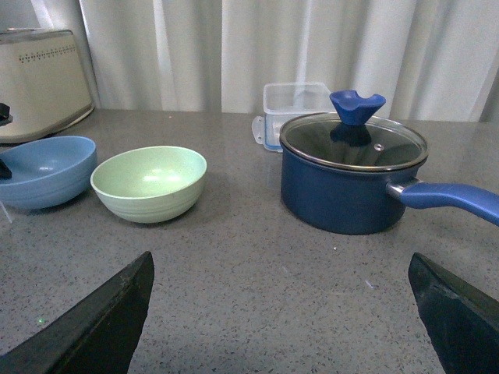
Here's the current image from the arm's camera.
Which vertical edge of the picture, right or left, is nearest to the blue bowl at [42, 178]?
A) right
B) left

B

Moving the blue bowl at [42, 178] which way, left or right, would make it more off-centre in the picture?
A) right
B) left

B

